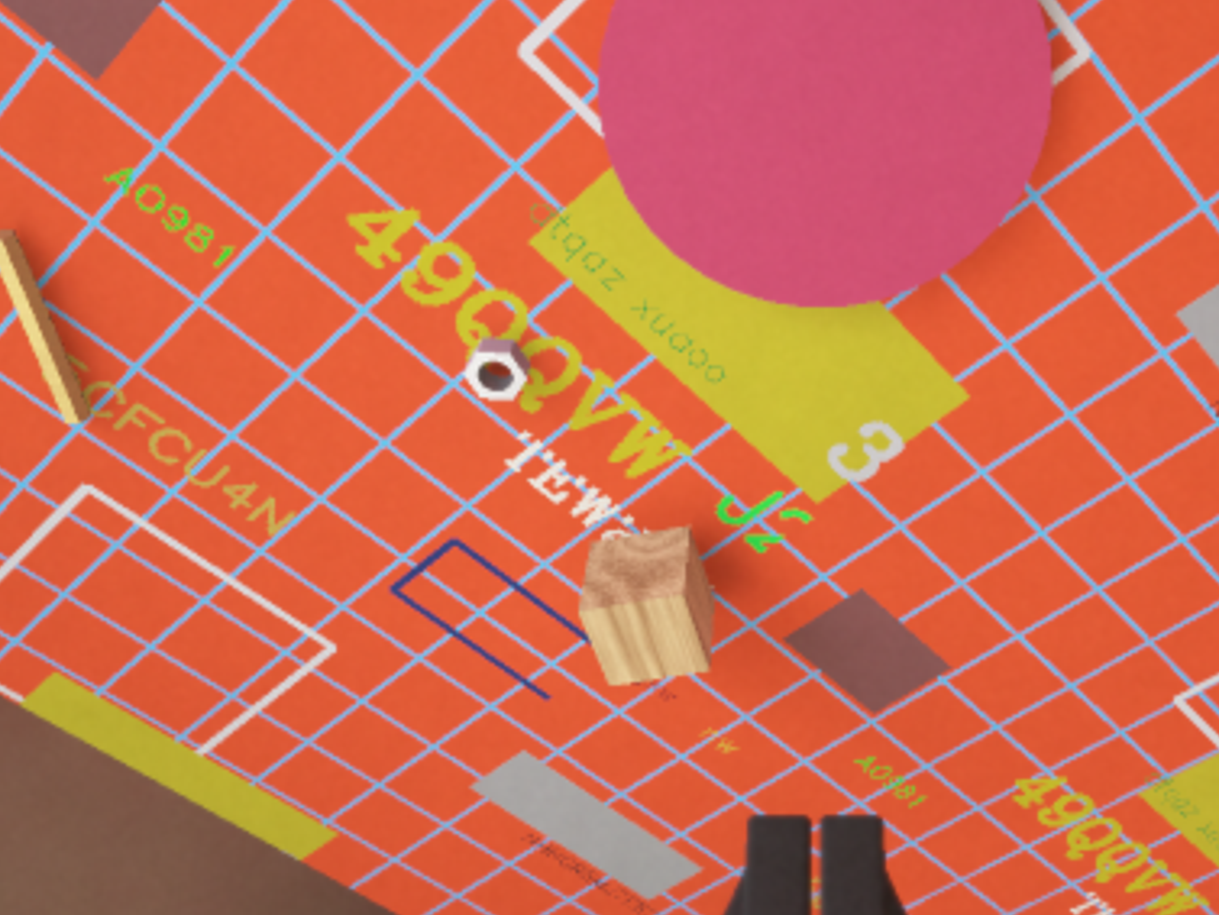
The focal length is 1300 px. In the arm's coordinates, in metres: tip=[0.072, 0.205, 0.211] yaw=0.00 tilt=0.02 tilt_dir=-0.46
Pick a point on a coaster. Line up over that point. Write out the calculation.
Coaster: at (826, 82)
Going straight down, the gripper lands at: (800, 119)
Offset right in the image ≈ 0.005 m
Offset up in the image ≈ 0.008 m
Image right, in the arm's axes = (cos(yaw), sin(yaw)) = (cos(0.00), sin(0.00)) = (1.000, 0.000)
Image up, in the arm's axes = (-sin(yaw), cos(yaw)) = (0.000, 1.000)
Move = offset right * image right + offset up * image up = 0.005 * (1.000, 0.000) + 0.008 * (0.000, 1.000) = (0.005, 0.008) m
Goal = tip + move = (0.072, 0.205) + (0.005, 0.008) = (0.077, 0.213) m
Length of the move = sqrt(0.005^2 + 0.008^2) = 0.009 m
Lined up before moving (within 0.02 m)? 0.009 < 0.02, so yes
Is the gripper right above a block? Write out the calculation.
Block: at (648, 606)
Going straight down, the gripper lands at: (800, 119)
Offset right in the image ≈ -0.039 m
Offset up in the image ≈ -0.116 m
Image right, in the arm's axes = (cos(yaw), sin(yaw)) = (cos(0.00), sin(0.00)) = (1.000, 0.000)
Image up, in the arm's axes = (-sin(yaw), cos(yaw)) = (0.000, 1.000)
Move = offset right * image right + offset up * image up = -0.039 * (1.000, 0.000) + (-0.116) * (0.000, 1.000) = (-0.039, -0.116) m
Goal = tip + move = (0.072, 0.205) + (-0.039, -0.116) = (0.033, 0.089) m
Length of the move = sqrt((-0.039)^2 + (-0.116)^2) = 0.122 m
Lined up (within 0.02 m)? 0.122 >= 0.02, so no
